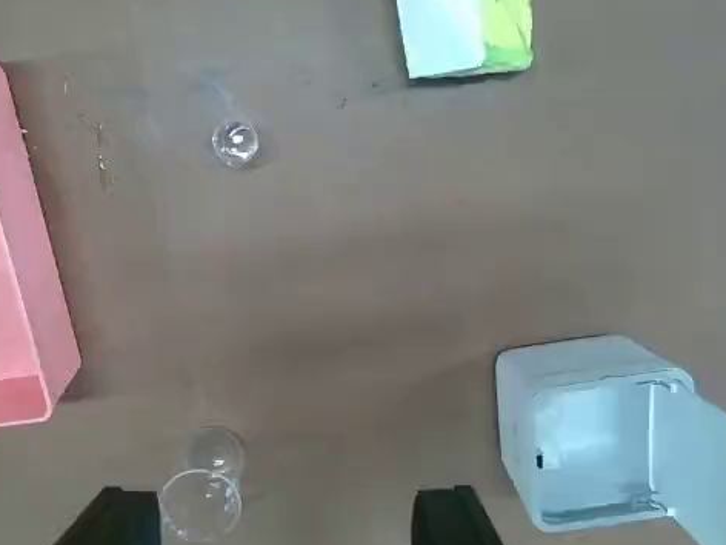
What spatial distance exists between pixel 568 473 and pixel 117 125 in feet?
1.874

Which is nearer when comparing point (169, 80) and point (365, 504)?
point (169, 80)

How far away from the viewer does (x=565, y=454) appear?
648 mm

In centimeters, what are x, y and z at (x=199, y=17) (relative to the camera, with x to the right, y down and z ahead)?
(-14.7, -22.7, 53.8)

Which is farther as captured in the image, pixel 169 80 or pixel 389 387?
pixel 389 387

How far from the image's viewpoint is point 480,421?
64.9 centimetres

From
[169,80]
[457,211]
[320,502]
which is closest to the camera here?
[169,80]

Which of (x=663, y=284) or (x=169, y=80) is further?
(x=663, y=284)

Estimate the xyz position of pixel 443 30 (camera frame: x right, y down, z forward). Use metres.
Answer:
(0.065, -0.197, 0.503)

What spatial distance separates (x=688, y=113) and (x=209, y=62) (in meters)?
0.454

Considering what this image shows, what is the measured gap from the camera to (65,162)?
1.818 feet

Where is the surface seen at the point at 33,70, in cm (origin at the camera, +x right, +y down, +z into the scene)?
(-30.1, -18.4, 53.5)

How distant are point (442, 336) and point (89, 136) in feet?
1.302

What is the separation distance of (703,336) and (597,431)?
151 mm

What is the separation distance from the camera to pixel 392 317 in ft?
2.017

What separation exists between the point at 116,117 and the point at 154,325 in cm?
20.4

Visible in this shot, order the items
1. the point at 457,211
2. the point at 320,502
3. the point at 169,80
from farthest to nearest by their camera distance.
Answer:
the point at 320,502 > the point at 457,211 > the point at 169,80

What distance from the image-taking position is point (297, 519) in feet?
2.160

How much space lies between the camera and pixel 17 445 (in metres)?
0.611

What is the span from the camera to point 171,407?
0.616 m

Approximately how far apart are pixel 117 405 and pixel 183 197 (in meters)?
0.235

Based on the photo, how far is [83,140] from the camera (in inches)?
21.72

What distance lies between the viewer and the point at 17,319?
57.8 centimetres
